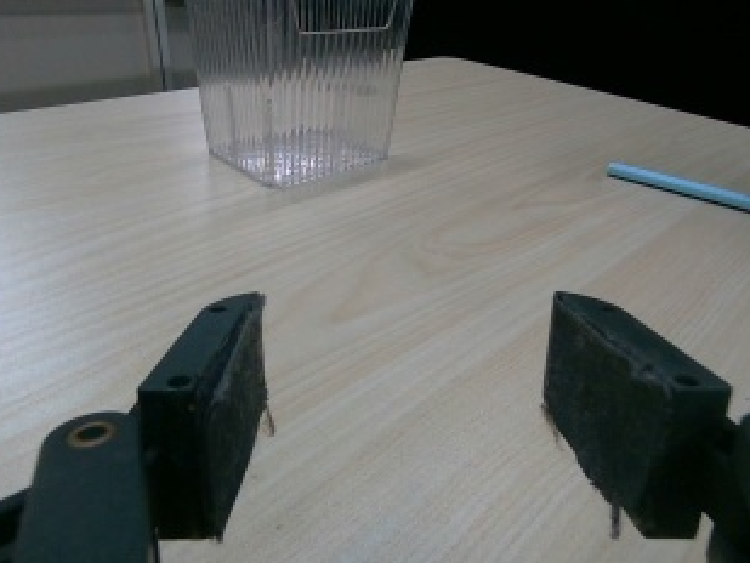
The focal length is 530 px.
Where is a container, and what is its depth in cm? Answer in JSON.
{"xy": [299, 83], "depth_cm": 27.9}
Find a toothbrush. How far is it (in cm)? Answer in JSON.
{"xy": [724, 192], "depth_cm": 33.5}
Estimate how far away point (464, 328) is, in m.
0.20
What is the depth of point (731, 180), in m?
0.38
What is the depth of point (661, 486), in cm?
7.0
